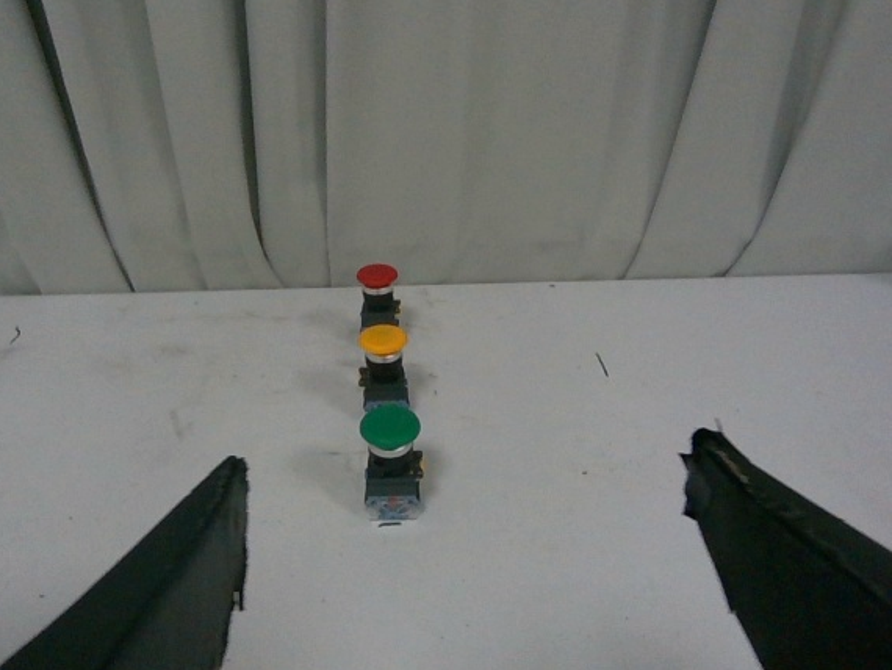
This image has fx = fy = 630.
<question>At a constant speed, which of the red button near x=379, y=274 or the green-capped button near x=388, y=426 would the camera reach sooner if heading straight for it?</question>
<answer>the green-capped button</answer>
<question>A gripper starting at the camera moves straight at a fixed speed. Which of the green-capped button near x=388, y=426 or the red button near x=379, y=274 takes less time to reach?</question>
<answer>the green-capped button</answer>
